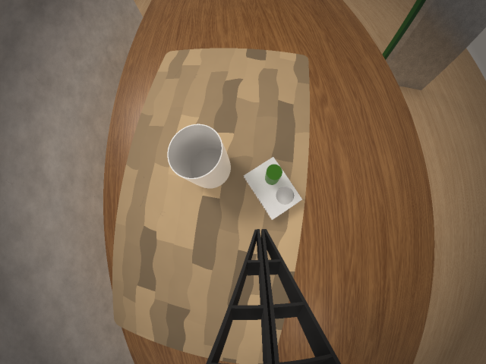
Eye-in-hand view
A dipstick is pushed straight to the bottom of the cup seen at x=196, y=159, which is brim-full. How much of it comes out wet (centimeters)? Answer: 9 cm.
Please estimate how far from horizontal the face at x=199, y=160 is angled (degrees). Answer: 1 deg.
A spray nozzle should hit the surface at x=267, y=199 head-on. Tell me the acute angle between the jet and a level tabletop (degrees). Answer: 90 deg.
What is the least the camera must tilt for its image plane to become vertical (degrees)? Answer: 79 deg.
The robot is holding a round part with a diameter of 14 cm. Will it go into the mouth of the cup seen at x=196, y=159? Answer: No.
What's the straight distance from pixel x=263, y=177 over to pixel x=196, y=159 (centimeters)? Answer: 13 cm.
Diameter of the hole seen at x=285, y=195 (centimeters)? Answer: 3 cm.
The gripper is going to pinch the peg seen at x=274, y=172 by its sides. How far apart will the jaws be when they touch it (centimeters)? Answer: 2 cm.
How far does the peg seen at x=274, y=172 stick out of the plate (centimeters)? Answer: 4 cm.
